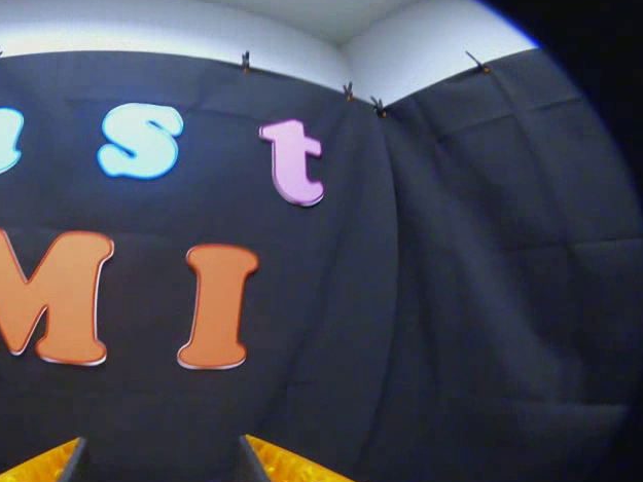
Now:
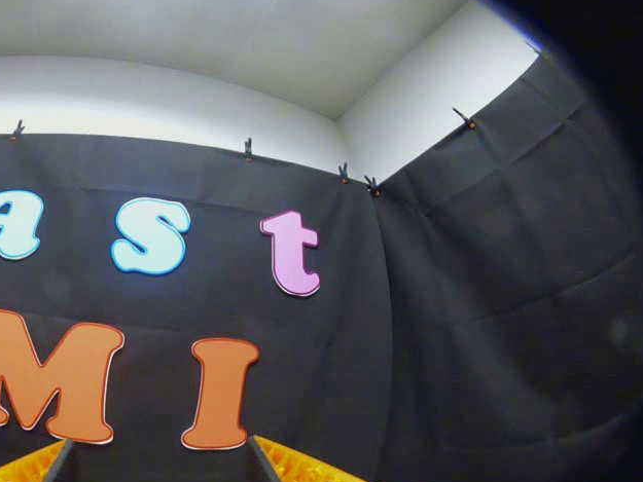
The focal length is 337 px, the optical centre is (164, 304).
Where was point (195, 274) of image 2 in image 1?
[190, 179]
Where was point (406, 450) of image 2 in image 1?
[409, 382]
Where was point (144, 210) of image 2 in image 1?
[133, 115]
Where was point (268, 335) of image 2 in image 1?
[267, 244]
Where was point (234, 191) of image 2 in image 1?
[230, 98]
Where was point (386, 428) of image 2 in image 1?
[388, 354]
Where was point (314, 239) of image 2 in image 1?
[317, 149]
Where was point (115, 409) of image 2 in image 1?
[107, 324]
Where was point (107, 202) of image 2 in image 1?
[92, 111]
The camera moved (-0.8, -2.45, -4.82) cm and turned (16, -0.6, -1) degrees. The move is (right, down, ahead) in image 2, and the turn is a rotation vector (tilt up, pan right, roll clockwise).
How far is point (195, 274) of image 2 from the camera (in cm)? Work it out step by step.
In image 1: (190, 179)
Lens distortion: too large to triangulate
Depth by eye ~ 83.9 cm
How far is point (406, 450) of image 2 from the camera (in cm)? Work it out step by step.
In image 1: (409, 382)
Lens distortion: too large to triangulate
Depth by eye ~ 65.5 cm
